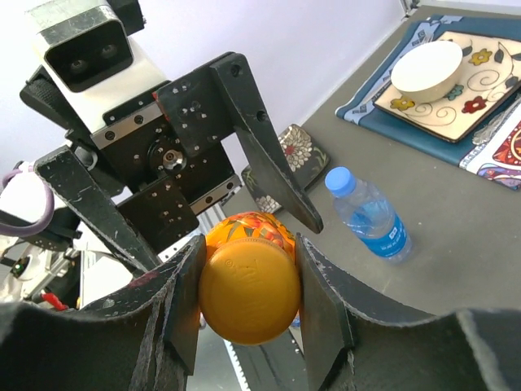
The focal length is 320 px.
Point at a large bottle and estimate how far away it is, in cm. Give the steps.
Position in the image: (364, 209)
Edges: (352, 230), (385, 197)
Size in the image = √((385 − 352)² + (230 − 197)²) = 47 px
True size ≈ 6.1 cm
Depth = focal length × true size ÷ size in the image = 320 × 6.1 ÷ 47 = 41.5 cm
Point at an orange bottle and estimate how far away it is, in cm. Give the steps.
Position in the image: (248, 283)
Edges: (200, 278), (299, 278)
Size in the image = 299 − 200 = 99 px
True size ≈ 3.7 cm
Depth = focal length × true size ÷ size in the image = 320 × 3.7 ÷ 99 = 12.0 cm
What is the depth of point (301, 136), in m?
0.765
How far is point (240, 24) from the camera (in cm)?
69.4
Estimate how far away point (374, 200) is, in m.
0.402
